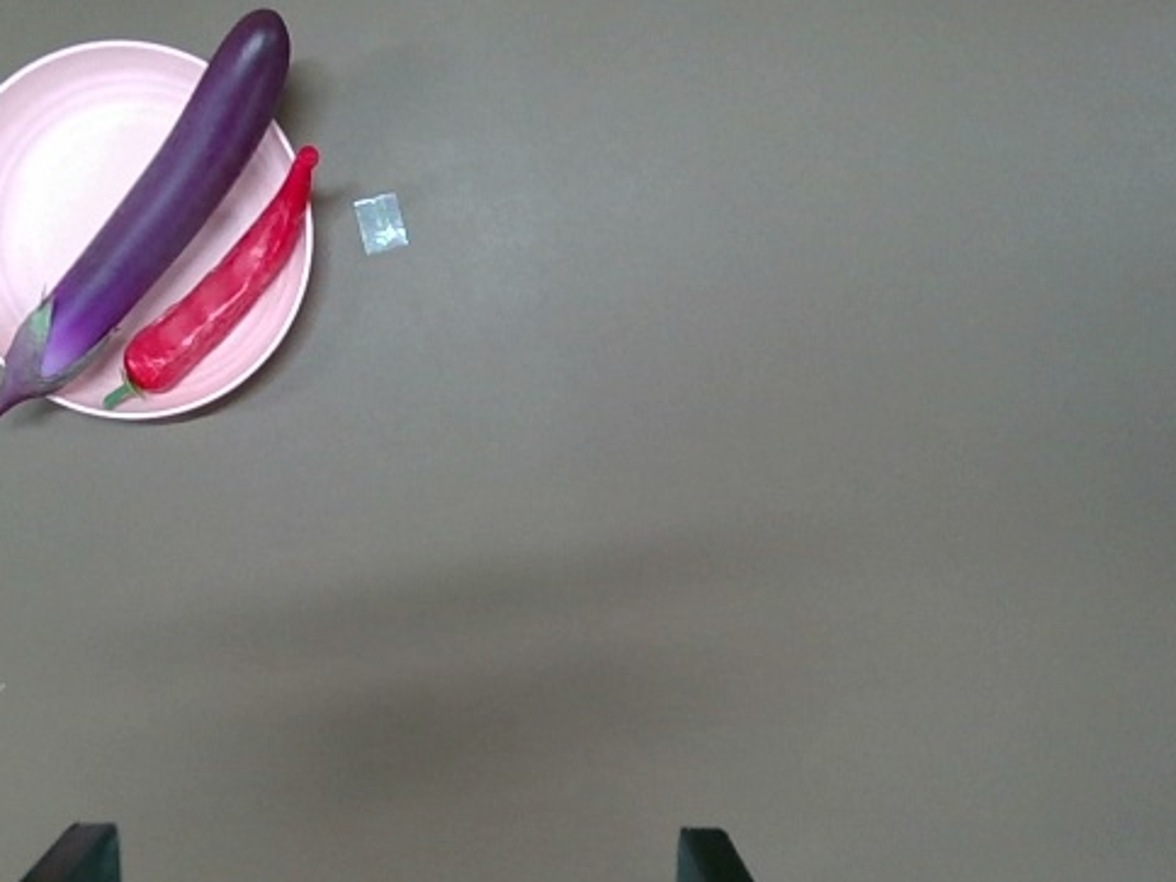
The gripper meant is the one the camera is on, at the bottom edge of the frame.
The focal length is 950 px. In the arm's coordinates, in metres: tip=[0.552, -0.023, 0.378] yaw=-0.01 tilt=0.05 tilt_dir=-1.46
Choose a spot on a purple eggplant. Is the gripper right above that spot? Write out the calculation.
Purple eggplant: at (229, 110)
Spot straight below the gripper: (440, 507)
Offset right in the picture ≈ -0.098 m
Offset up in the picture ≈ 0.208 m
Picture right, in the arm's axes = (cos(yaw), sin(yaw)) = (cos(-0.01), sin(-0.01)) = (1.000, -0.010)
Picture up, in the arm's axes = (-sin(yaw), cos(yaw)) = (0.010, 1.000)
Move = offset right × picture right + offset up × picture up = -0.098 × (1.000, -0.010) + 0.208 × (0.010, 1.000) = (-0.096, 0.209) m
Target = tip + move = (0.552, -0.023) + (-0.096, 0.209) = (0.456, 0.186) m
Distance to move = √((-0.096)² + 0.209²) = 0.230 m
Lined up (within 0.02 m)? 0.230 ≥ 0.02, so no
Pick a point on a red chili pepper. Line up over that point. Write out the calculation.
Red chili pepper: at (188, 334)
Spot straight below the gripper: (440, 507)
Offset right in the picture ≈ -0.133 m
Offset up in the picture ≈ 0.102 m
Picture right, in the arm's axes = (cos(yaw), sin(yaw)) = (cos(-0.01), sin(-0.01)) = (1.000, -0.010)
Picture up, in the arm's axes = (-sin(yaw), cos(yaw)) = (0.010, 1.000)
Move = offset right × picture right + offset up × picture up = -0.133 × (1.000, -0.010) + 0.102 × (0.010, 1.000) = (-0.132, 0.103) m
Target = tip + move = (0.552, -0.023) + (-0.132, 0.103) = (0.420, 0.080) m
Distance to move = √((-0.132)² + 0.103²) = 0.167 m
Lined up to begin with (within 0.02 m)? 0.167 ≥ 0.02, so no
